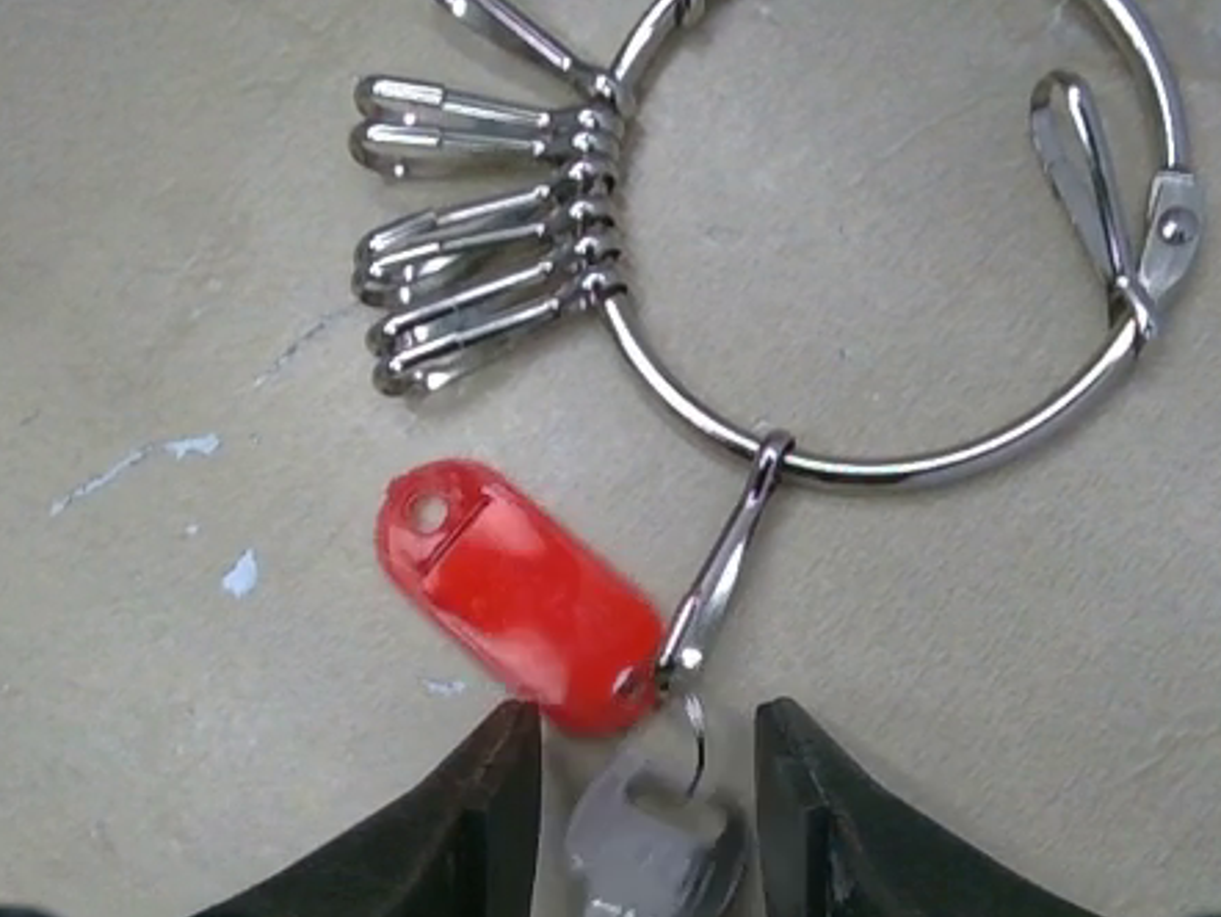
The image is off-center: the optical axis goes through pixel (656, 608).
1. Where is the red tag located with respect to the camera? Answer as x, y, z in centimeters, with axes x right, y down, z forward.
[-2.0, -0.2, 15.3]
